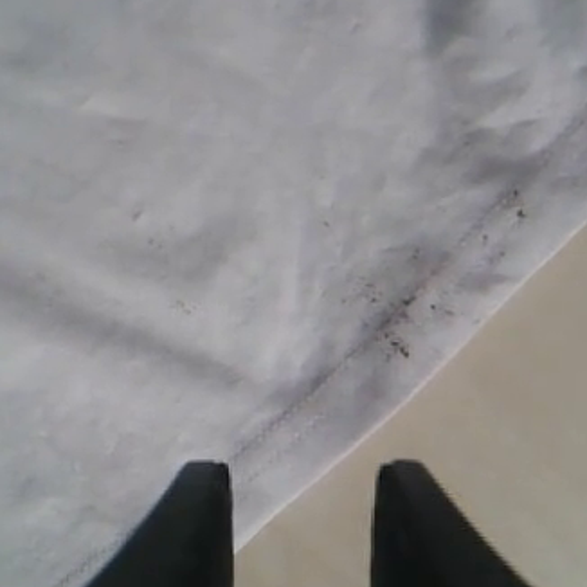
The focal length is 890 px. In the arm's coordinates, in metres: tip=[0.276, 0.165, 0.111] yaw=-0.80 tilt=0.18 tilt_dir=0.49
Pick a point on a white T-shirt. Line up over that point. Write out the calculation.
White T-shirt: pixel (87, 155)
Spot straight below the gripper: (274, 321)
Gap right in the picture ≈ -0.049 m
Gap up in the picture ≈ 0.044 m
Picture right, in the arm's axes = (cos(yaw), sin(yaw)) = (cos(-0.80), sin(-0.80)) = (0.697, -0.717)
Picture up, in the arm's axes = (-sin(yaw), cos(yaw)) = (0.717, 0.697)
Move = gap right * picture right + gap up * picture up = -0.049 * (0.697, -0.717) + 0.044 * (0.717, 0.697) = (-0.003, 0.066) m
New position = tip + move = (0.276, 0.165) + (-0.003, 0.066) = (0.273, 0.231) m
Length of the move = sqrt((-0.003)^2 + 0.066^2) = 0.066 m
Lined up before moving (within 0.02 m)? 0.066 >= 0.02, so no
